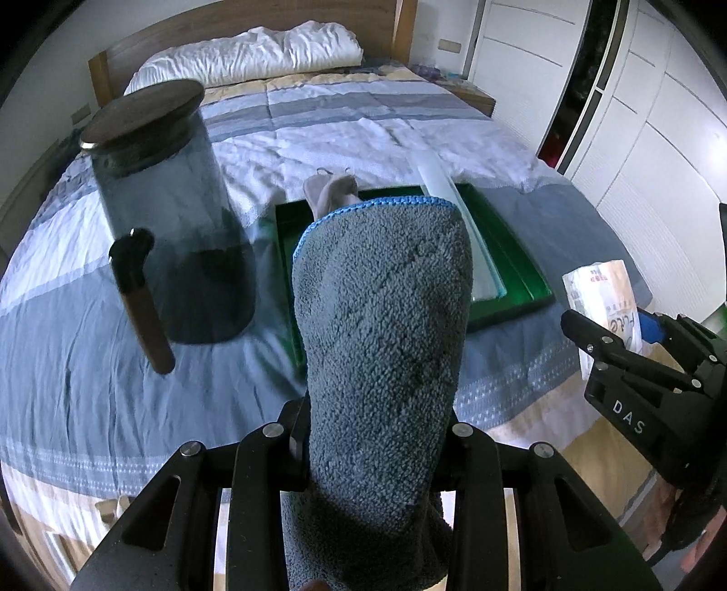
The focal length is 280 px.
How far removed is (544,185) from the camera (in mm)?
523

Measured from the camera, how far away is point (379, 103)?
0.703 metres

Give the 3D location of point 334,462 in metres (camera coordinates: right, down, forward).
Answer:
(-0.009, 0.041, 0.067)

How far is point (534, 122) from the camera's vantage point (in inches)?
48.82

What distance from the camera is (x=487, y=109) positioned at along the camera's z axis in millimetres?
1508

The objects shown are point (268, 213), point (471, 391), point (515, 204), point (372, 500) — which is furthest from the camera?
point (515, 204)

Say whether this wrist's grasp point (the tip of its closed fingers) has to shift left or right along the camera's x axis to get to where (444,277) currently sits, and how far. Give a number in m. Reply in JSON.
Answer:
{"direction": "right", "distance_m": 0.023}

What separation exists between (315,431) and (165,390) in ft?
0.864

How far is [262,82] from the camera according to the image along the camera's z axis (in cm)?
84.2

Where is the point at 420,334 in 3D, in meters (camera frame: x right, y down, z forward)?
(0.015, 0.007, 0.075)

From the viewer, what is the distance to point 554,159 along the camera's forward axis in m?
1.310

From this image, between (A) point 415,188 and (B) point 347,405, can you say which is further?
(A) point 415,188

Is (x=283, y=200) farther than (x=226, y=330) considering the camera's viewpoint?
Yes

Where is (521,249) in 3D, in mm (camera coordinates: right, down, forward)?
(216, -83, 344)

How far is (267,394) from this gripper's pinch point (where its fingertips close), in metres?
0.161

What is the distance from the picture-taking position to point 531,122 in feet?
4.132

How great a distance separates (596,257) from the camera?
41.5cm

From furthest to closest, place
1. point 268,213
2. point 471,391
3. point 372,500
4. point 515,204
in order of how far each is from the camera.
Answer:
point 515,204
point 268,213
point 471,391
point 372,500

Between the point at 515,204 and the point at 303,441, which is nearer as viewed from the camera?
the point at 303,441

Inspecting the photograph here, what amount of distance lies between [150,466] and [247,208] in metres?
0.352

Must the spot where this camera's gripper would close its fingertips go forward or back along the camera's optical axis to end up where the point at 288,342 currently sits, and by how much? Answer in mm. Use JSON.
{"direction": "forward", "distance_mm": 148}

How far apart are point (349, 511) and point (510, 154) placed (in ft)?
2.607

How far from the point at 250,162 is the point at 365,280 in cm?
48.6

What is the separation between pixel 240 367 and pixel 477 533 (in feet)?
0.877

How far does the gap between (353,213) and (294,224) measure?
286mm

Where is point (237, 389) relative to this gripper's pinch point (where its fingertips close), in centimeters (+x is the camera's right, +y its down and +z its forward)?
(-12.8, 4.5, 11.8)

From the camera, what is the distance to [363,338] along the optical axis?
0.247 feet
